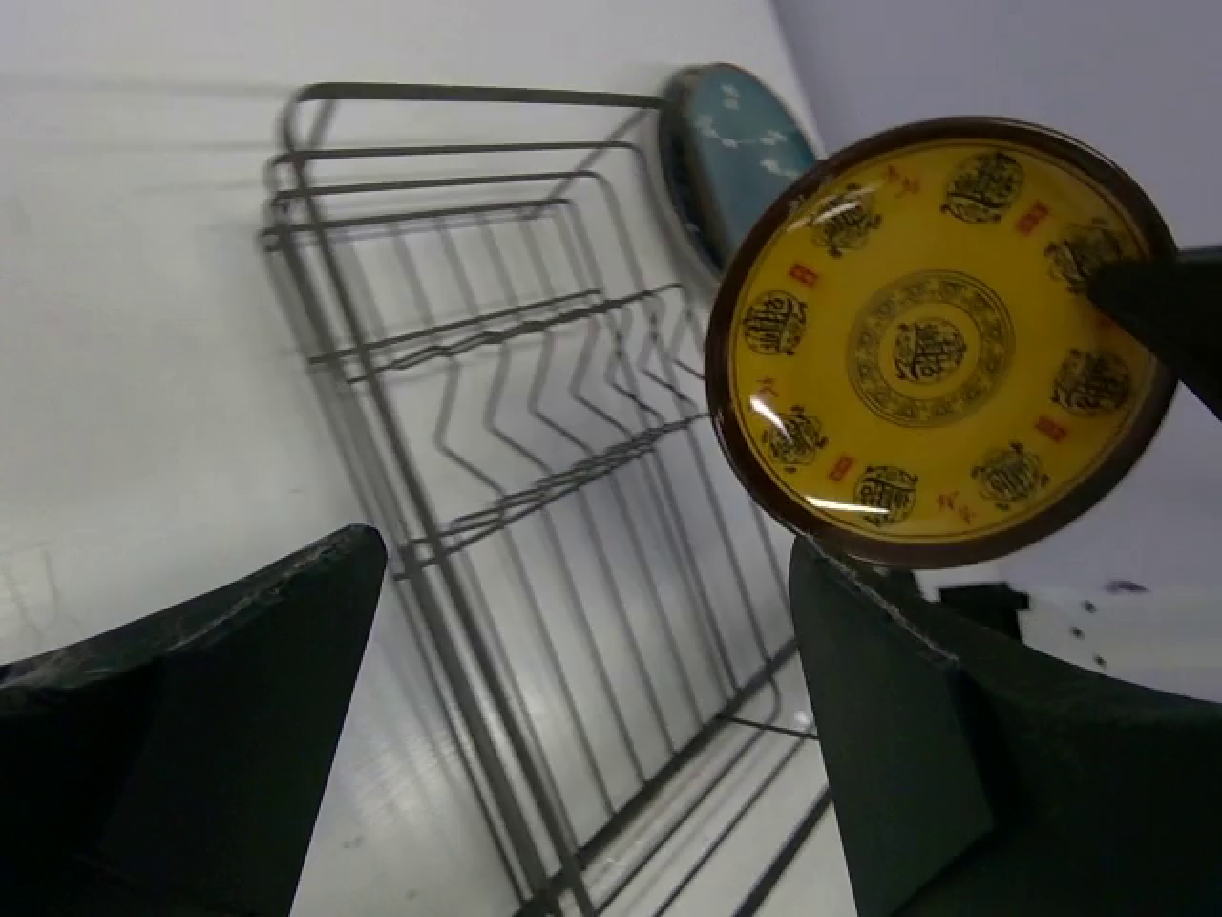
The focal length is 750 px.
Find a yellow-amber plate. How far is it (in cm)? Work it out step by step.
Location: (927, 400)
Endpoints: (940, 121), (940, 566)
Size in the image = 566 - 121 = 445 px
True size ≈ 14.7 cm
Depth = focal length * true size / size in the image = 750 * 14.7 / 445 = 24.8 cm
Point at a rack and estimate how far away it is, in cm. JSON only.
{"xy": [499, 325], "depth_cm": 44.9}
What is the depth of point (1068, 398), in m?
0.250
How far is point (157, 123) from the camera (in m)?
0.336
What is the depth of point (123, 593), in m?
0.291
